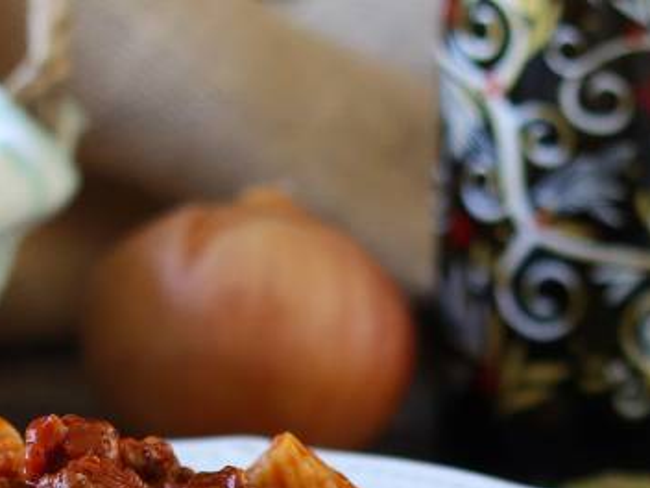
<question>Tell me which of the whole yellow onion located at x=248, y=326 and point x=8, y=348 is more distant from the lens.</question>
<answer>point x=8, y=348</answer>
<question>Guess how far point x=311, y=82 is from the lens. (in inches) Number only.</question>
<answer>41.0</answer>
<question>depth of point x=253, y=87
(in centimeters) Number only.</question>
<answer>102.6</answer>
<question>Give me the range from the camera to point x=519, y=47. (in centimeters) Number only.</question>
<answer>86.4</answer>
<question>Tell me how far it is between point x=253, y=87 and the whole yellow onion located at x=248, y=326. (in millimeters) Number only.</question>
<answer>136</answer>
